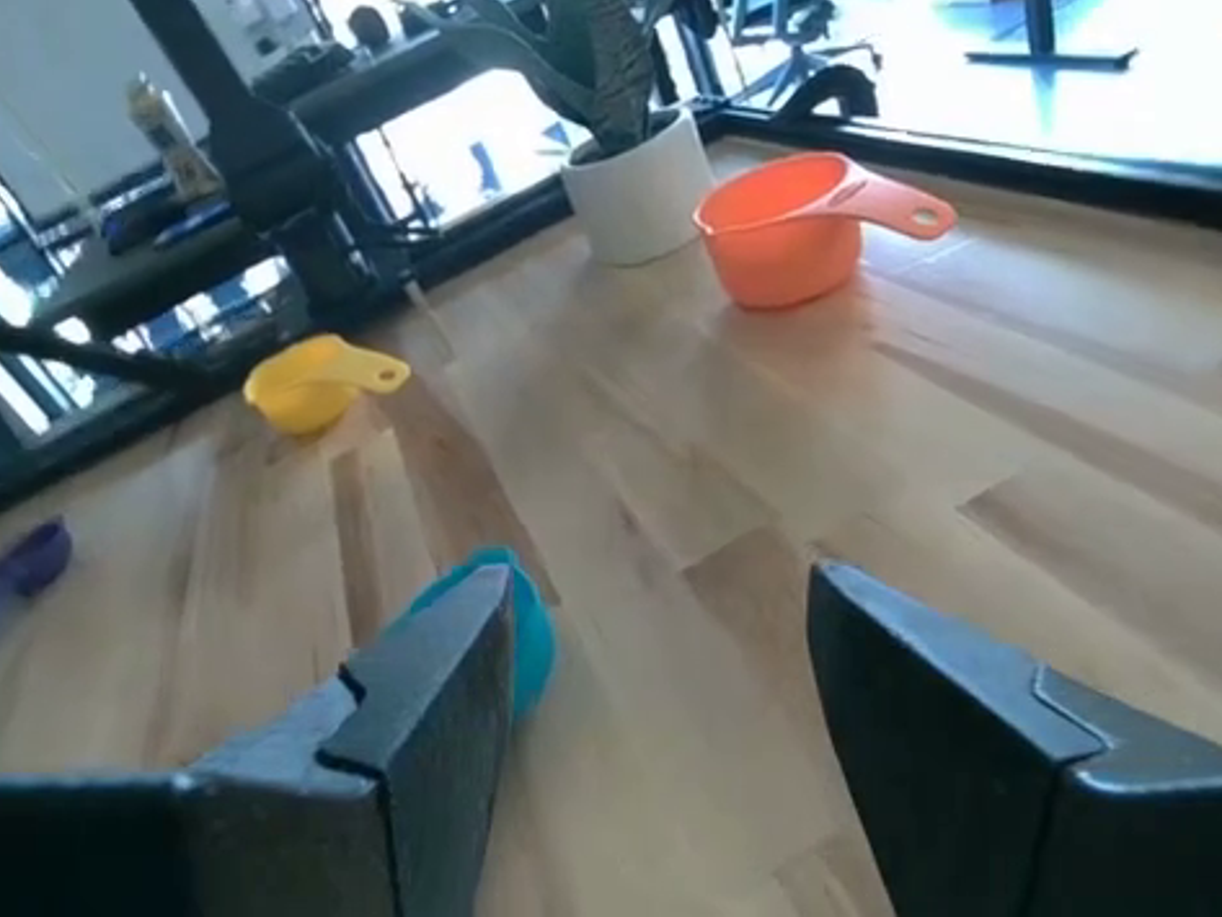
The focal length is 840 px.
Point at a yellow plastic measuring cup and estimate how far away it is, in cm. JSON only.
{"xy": [303, 386], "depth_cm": 53.8}
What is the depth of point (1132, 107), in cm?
244.6
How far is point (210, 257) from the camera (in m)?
1.022
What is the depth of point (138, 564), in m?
0.505
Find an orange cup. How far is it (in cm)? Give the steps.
Position in the image: (797, 246)
Edges: (717, 267), (890, 181)
Apparent size = sqrt((890 - 717)^2 + (267 - 181)^2) = 193 px
True size: about 9.5 cm
Depth = focal length * true size / apparent size = 840 * 9.5 / 193 = 41.3 cm
